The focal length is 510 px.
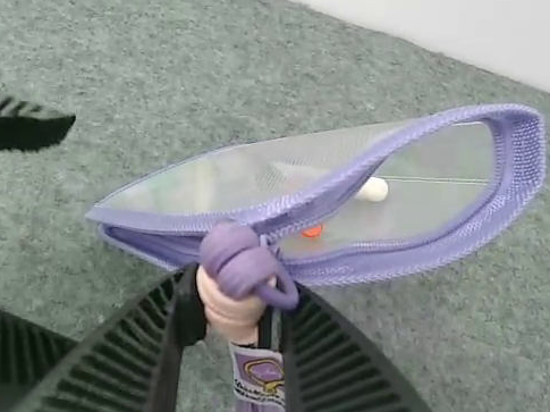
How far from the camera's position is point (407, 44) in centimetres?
45.9

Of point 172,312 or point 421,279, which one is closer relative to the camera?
point 172,312

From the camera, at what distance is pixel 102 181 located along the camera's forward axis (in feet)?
1.047

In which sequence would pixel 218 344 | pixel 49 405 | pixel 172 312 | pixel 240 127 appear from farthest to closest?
pixel 240 127 → pixel 218 344 → pixel 172 312 → pixel 49 405

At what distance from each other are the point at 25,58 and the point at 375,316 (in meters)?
0.294

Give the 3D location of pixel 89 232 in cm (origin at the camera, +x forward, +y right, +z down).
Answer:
(29.9, -10.9, 1.5)

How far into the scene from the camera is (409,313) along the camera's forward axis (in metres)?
0.324

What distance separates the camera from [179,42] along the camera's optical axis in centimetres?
39.4

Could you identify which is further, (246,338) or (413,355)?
(413,355)

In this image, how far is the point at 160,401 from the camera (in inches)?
3.75

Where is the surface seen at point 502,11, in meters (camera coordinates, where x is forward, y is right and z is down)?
(0.435, 0.191, -0.163)

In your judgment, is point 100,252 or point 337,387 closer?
point 337,387

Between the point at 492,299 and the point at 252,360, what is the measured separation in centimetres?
26.0

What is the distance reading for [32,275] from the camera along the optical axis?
28.0cm

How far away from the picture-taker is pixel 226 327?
12.2 centimetres

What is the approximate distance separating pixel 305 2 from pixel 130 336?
16.43 inches

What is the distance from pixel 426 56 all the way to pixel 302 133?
16.1 cm

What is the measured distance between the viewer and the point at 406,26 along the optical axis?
0.460 m

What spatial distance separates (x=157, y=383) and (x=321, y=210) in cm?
6.8

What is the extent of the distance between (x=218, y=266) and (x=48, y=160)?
0.248 m

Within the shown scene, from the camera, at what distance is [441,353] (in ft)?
1.036

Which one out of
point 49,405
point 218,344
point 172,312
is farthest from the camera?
point 218,344

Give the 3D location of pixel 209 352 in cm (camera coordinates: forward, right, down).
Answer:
(28.2, -3.6, 7.9)
